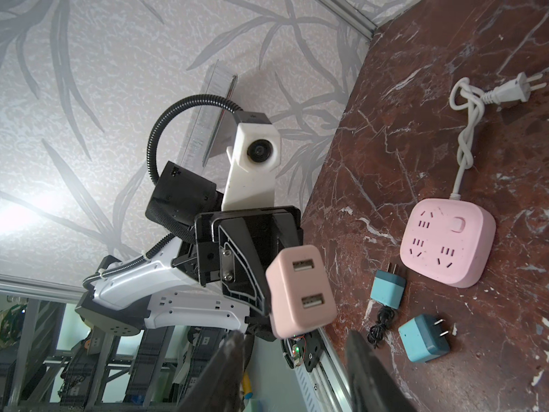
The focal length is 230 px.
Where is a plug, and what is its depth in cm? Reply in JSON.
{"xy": [422, 335], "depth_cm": 28.6}
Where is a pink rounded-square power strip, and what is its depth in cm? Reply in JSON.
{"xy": [449, 230], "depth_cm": 28.9}
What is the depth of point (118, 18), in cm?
57.0
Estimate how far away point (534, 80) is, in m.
0.281
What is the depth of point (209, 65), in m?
0.650
